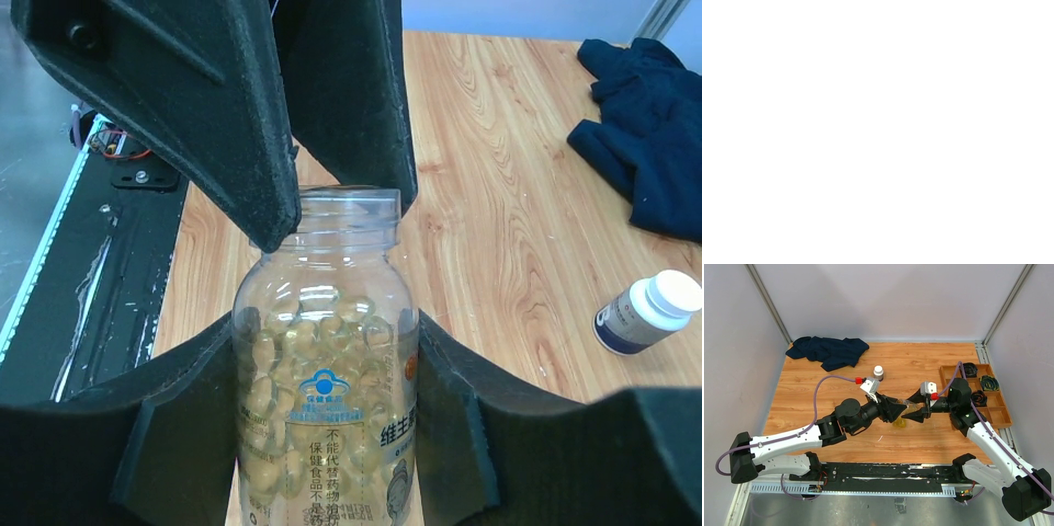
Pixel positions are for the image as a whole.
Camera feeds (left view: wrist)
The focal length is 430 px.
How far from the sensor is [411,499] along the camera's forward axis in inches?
4.49

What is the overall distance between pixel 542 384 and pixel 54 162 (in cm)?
56.0

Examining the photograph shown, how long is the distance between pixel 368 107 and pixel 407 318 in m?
0.061

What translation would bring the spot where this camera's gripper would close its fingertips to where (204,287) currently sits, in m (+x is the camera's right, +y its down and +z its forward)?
(-0.131, 0.006, 0.259)

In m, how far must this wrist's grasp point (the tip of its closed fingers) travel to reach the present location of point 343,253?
0.052

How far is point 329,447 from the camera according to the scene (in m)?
0.100

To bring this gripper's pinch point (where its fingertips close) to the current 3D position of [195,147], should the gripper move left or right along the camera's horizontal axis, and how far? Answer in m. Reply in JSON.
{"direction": "left", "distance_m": 0.027}

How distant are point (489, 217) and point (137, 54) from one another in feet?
1.464

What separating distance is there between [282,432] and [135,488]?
4.0 centimetres

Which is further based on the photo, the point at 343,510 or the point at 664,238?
the point at 664,238

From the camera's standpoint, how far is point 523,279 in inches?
17.59

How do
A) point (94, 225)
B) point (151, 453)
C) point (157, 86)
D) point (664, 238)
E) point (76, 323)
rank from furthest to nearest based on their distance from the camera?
point (664, 238) → point (94, 225) → point (76, 323) → point (157, 86) → point (151, 453)

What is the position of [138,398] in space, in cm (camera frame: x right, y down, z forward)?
(-3.5, 2.3, 7.1)

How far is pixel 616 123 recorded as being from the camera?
23.03 inches

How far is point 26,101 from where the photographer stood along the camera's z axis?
20.52 inches

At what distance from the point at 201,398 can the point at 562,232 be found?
1.601ft

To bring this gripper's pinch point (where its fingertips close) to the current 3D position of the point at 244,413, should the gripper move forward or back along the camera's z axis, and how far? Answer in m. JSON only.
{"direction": "back", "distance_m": 0.044}

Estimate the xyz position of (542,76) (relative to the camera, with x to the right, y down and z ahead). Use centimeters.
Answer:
(30.4, -28.8, 66.1)

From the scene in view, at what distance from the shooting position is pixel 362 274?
103mm

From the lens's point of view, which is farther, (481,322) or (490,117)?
(490,117)

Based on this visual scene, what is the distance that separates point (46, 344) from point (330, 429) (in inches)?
14.43

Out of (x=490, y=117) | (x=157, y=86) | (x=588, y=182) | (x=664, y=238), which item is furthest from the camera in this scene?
(x=490, y=117)

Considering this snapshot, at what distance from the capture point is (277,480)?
4.02 inches

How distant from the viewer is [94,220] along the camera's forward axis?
43.5cm

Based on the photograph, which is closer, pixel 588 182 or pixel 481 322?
pixel 481 322

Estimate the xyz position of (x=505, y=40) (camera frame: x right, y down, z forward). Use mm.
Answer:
(264, -368, 710)

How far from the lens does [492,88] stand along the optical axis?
0.629 meters
